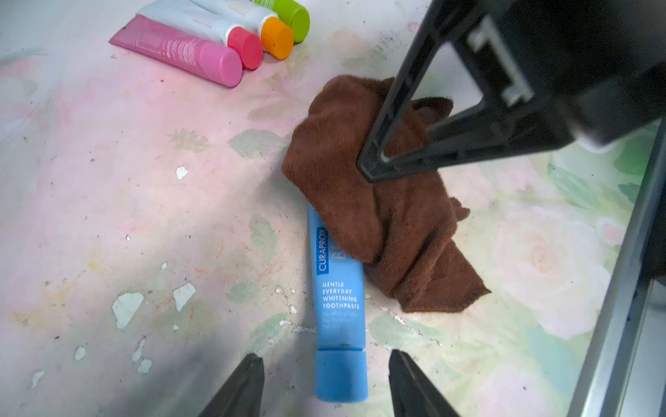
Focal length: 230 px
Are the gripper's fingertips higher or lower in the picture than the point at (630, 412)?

higher

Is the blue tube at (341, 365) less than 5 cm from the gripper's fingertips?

yes

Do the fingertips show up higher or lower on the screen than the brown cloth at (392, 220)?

lower

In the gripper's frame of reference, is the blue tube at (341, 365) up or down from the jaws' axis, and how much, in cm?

down: 3.1 cm

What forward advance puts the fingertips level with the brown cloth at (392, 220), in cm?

5.6 cm

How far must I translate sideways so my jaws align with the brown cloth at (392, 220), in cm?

right: 3.7 cm

